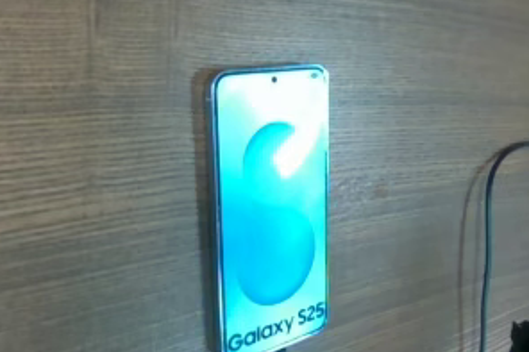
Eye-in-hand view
the phone seen at (x=270, y=100) distance to camera ... 0.278 m.
the phone seen at (x=270, y=100) longest dimension ... 0.144 m.
